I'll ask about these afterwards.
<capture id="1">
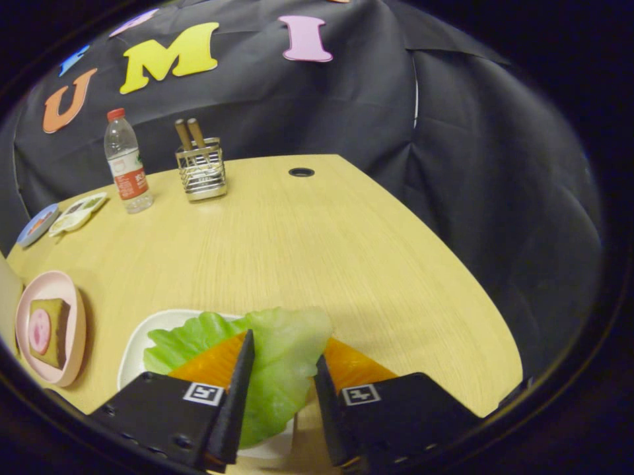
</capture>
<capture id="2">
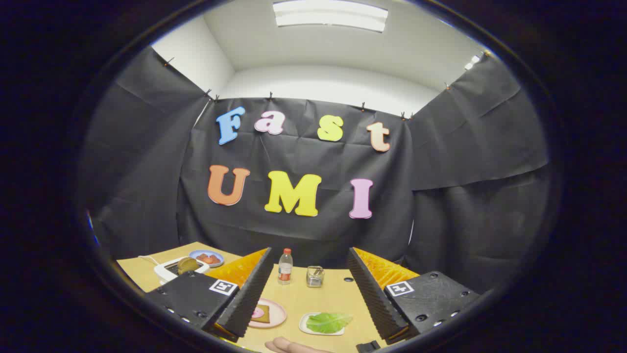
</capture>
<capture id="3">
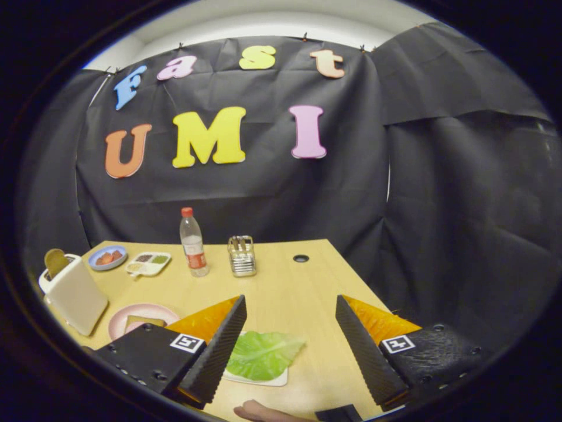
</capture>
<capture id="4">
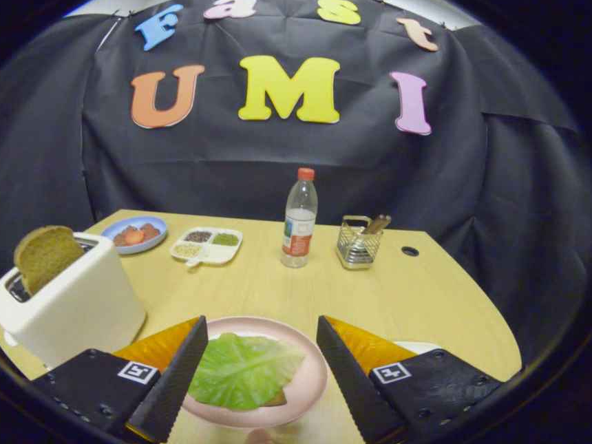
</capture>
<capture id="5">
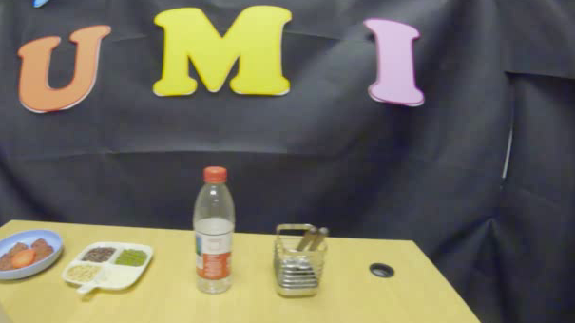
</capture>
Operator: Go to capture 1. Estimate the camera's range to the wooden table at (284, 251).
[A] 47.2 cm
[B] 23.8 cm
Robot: B
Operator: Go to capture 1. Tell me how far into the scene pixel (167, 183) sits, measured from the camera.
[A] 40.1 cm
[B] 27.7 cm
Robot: A
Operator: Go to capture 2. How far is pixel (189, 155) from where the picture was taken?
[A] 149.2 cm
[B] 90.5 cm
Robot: B
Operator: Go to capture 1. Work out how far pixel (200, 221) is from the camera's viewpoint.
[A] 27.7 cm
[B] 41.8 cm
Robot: A
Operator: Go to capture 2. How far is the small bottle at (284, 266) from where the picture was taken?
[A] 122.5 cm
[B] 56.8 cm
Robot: B
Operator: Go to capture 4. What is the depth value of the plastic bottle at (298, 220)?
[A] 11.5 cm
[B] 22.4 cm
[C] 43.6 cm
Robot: C
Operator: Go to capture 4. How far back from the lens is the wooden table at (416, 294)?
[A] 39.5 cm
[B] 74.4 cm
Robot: A
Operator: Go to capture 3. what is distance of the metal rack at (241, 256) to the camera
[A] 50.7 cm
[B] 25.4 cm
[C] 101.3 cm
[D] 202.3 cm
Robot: A
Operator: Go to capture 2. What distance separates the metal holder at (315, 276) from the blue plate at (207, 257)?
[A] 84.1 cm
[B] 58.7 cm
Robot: B
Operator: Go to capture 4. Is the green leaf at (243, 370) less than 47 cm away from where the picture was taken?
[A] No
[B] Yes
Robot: B
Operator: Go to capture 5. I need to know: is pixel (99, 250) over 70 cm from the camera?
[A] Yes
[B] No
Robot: B
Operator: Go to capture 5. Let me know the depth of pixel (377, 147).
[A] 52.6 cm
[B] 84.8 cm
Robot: B
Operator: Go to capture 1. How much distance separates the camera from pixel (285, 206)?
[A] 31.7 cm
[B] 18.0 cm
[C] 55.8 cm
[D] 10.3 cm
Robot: A
